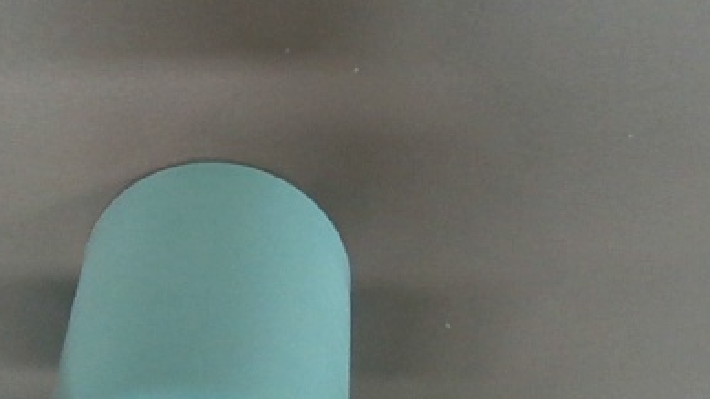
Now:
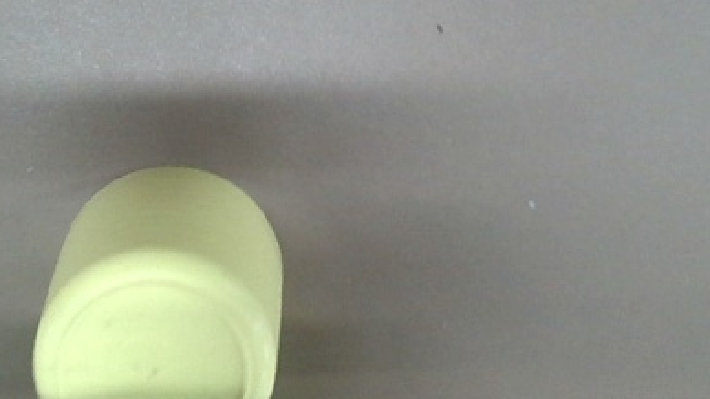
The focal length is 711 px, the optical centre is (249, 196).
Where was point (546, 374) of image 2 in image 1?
out of view
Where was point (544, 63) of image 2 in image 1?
out of view
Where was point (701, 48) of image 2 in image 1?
out of view
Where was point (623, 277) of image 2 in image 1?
out of view
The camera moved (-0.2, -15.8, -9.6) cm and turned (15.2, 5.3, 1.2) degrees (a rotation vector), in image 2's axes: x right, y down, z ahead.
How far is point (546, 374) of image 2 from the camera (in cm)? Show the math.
Same point in image 1: out of view, so can't triangulate
Depth ≈ 26.0 cm
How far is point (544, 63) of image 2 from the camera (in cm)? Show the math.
Same point in image 1: out of view, so can't triangulate
Depth ≈ 24.2 cm
